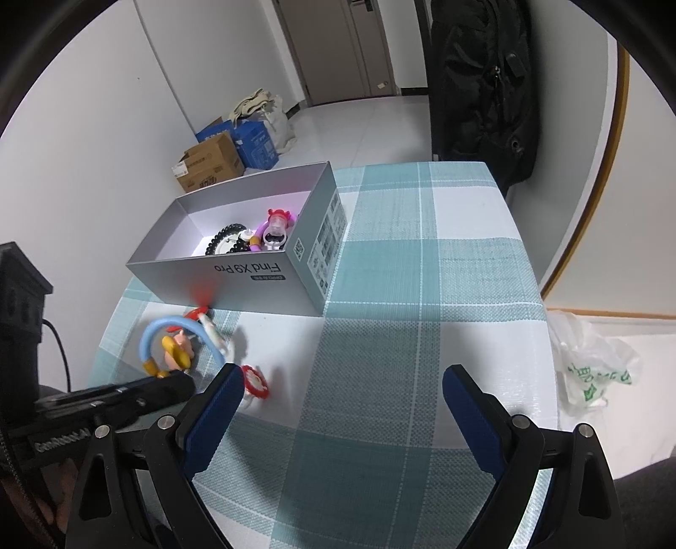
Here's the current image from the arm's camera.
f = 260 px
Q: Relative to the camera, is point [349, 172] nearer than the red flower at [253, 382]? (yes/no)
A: no
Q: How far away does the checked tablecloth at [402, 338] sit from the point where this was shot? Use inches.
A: 5.9 in
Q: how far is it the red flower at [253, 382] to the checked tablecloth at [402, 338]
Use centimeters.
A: 9.4 cm
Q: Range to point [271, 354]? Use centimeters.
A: 16.4 cm
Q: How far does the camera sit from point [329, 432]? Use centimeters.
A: 12.7 cm
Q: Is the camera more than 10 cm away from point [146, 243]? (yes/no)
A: yes
